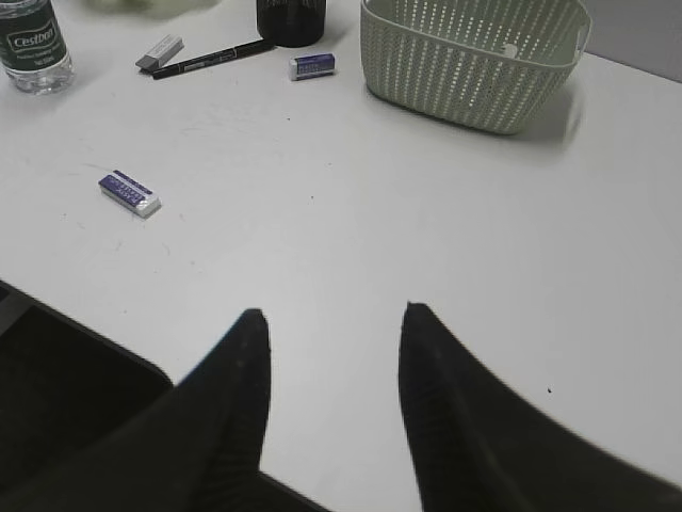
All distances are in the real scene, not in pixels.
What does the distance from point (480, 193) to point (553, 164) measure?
9.0 cm

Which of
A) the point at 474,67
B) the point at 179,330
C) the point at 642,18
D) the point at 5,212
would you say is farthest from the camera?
the point at 642,18

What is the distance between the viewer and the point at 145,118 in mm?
498

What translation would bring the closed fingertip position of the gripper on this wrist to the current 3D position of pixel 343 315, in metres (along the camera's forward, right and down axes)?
(0.265, 0.002, 0.033)

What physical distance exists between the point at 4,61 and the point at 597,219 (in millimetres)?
555

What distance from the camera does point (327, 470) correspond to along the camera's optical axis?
32.1cm

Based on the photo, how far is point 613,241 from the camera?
451 millimetres

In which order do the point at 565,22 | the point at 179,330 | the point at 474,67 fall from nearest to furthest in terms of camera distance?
1. the point at 179,330
2. the point at 474,67
3. the point at 565,22

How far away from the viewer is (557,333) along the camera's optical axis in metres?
0.391

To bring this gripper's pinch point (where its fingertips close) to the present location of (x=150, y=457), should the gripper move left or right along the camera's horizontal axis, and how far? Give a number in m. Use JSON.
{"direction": "left", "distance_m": 0.023}

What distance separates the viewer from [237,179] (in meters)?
0.461

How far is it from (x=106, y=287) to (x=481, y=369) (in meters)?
0.357

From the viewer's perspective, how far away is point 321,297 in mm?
394

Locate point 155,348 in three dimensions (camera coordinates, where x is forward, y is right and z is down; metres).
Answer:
(0.361, -0.129, 0.077)

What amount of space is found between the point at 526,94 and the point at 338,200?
0.196m

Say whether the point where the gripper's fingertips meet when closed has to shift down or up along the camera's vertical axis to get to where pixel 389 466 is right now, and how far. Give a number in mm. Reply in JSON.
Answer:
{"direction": "down", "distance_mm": 117}

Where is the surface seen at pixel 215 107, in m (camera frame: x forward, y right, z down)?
(0.517, -0.125, -0.127)

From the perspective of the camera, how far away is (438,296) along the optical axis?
0.403 meters

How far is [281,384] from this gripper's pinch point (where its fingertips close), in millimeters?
245

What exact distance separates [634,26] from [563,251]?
33.3cm

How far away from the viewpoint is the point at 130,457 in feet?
0.215

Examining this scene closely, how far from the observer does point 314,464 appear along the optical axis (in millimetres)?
323

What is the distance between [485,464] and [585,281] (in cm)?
40.1

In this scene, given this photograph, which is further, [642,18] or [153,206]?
[642,18]

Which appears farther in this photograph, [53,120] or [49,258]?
[53,120]

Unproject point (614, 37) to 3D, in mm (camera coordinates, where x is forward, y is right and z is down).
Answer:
(618, 318, -232)
